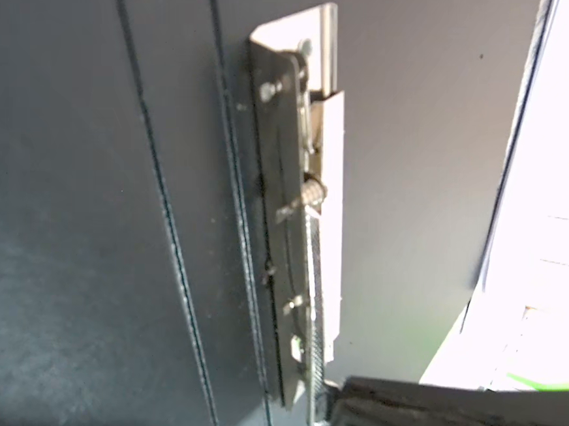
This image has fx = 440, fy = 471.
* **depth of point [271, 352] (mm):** 118
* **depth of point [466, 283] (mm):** 308
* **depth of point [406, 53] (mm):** 148
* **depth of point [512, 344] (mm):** 697
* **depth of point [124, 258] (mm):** 71
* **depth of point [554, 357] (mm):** 781
